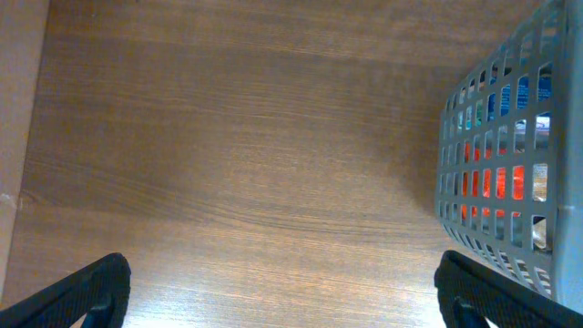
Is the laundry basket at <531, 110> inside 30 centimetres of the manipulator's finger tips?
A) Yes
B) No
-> A
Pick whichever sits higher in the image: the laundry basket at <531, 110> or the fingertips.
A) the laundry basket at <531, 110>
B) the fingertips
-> A
